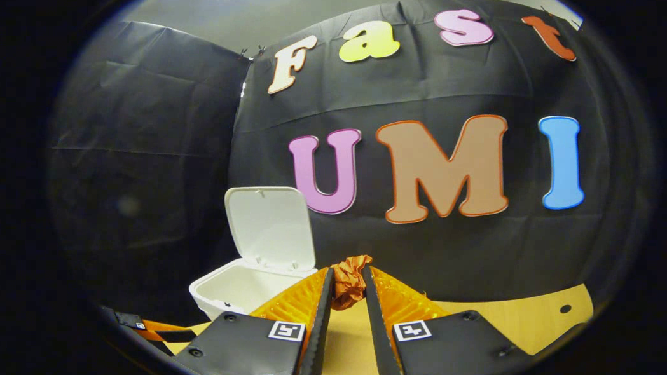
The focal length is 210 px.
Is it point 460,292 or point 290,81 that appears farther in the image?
point 290,81

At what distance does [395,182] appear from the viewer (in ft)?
1.822

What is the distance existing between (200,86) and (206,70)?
0.351 feet

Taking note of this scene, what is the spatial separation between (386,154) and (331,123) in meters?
0.218

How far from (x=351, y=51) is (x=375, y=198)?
58.1cm

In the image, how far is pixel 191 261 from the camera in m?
0.709

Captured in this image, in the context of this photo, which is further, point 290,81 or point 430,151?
point 290,81

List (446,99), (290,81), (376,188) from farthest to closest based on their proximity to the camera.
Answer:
(290,81) → (376,188) → (446,99)

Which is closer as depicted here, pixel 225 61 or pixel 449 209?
pixel 449 209

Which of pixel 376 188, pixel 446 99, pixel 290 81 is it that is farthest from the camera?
pixel 290 81

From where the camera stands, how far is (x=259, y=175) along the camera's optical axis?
0.846 meters

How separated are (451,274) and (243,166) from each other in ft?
3.062

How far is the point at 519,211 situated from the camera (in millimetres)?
387

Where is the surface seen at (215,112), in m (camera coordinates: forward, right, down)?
(0.813, -0.559, -0.399)

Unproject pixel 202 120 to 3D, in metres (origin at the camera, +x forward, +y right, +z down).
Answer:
(0.761, -0.591, -0.343)

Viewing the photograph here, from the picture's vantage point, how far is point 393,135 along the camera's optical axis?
0.544 m

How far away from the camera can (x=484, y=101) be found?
0.399 metres

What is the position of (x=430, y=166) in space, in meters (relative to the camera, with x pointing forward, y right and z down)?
(0.501, 0.252, -0.065)

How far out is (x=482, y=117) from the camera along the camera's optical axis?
409mm

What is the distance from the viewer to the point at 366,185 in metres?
0.606

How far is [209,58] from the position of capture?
0.701 metres

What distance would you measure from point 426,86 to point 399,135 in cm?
18.4

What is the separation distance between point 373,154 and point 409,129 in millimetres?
132
